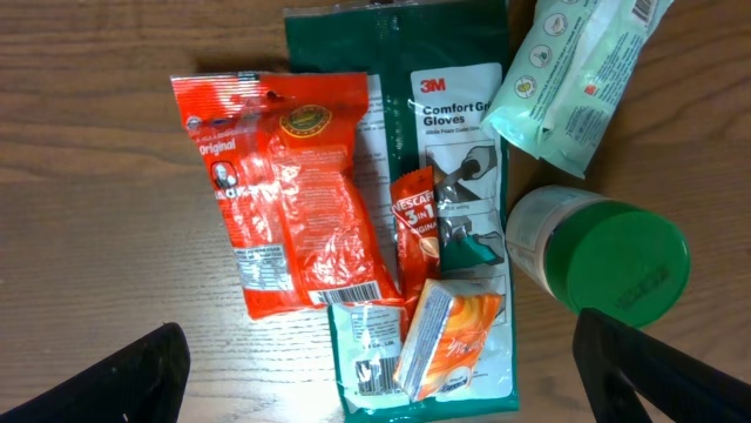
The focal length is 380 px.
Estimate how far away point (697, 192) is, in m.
0.280
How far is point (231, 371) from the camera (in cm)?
28.7
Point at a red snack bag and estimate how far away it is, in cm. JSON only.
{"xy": [270, 122], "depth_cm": 21.5}
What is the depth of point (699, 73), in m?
0.261
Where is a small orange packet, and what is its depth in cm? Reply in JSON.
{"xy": [460, 304], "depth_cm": 22.6}
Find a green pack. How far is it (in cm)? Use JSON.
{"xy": [556, 100], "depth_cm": 23.2}
